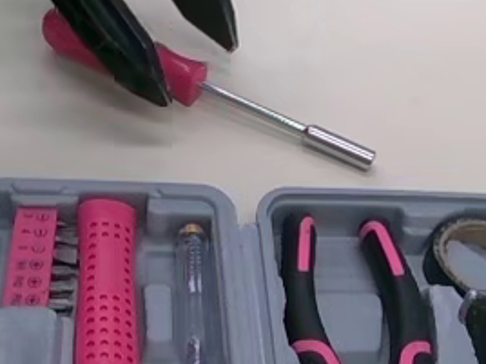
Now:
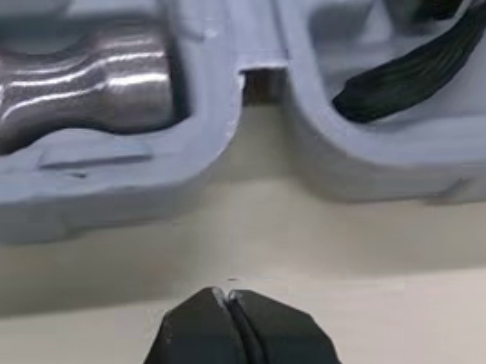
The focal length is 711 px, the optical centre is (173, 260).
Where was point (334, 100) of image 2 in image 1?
out of view
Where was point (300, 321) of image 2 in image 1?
on the gripper
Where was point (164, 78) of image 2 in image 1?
out of view
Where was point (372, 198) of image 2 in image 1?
out of view
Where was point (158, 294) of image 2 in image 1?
out of view
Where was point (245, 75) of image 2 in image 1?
out of view
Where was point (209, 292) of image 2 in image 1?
out of view
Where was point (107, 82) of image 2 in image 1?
out of view
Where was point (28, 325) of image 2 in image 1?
out of view
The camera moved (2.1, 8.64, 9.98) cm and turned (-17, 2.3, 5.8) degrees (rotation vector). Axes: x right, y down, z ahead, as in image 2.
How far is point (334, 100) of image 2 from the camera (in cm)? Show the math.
Same point in image 1: out of view, so can't triangulate
Estimated depth: about 11.7 cm
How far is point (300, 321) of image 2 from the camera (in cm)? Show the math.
Same point in image 1: it moves with the camera, so can't triangulate
Estimated depth: about 8.5 cm
